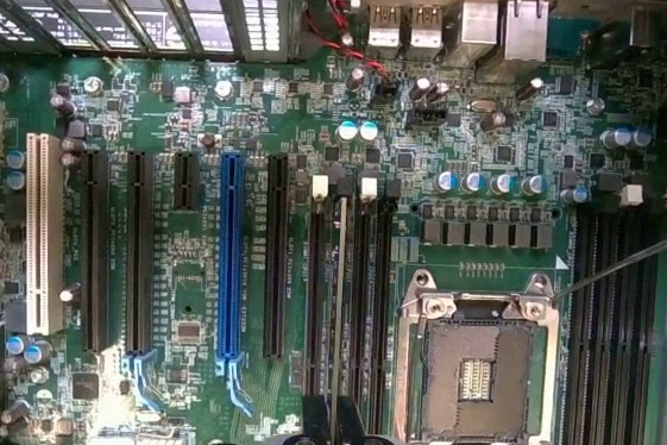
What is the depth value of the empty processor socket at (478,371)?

The empty processor socket at (478,371) sits about 21.8 cm away.

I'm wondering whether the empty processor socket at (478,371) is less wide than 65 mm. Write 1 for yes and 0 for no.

1

